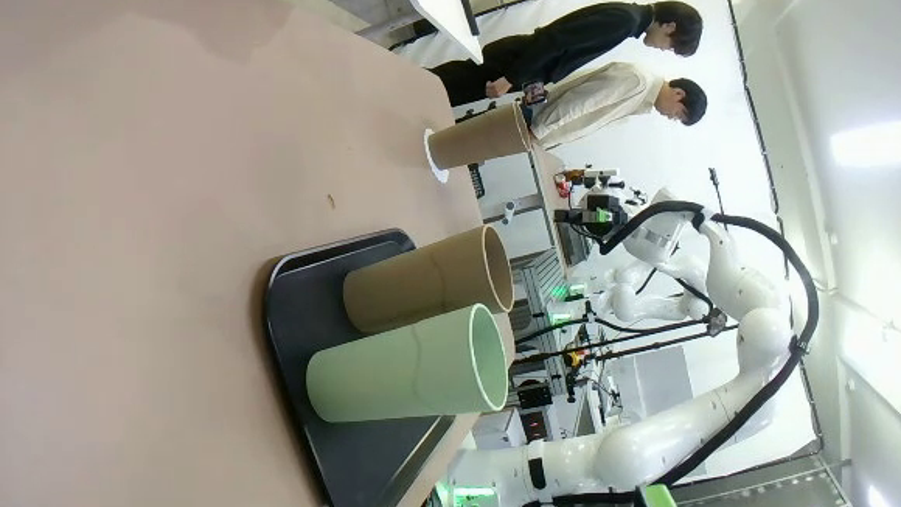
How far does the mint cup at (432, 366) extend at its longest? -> about 0.166 metres
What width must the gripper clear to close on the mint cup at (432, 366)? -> about 0.070 metres
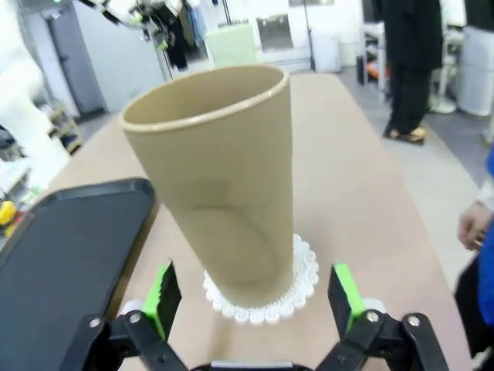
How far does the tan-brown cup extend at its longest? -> about 0.132 metres
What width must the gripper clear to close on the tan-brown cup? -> about 0.068 metres
